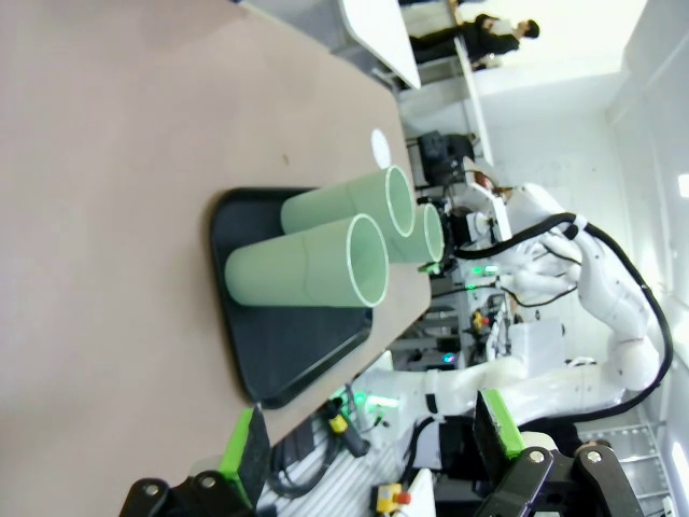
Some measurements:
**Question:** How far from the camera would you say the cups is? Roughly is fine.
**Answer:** 14 inches

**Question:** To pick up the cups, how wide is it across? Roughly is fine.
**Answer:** 3 inches

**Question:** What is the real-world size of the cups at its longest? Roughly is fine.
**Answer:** 7 inches

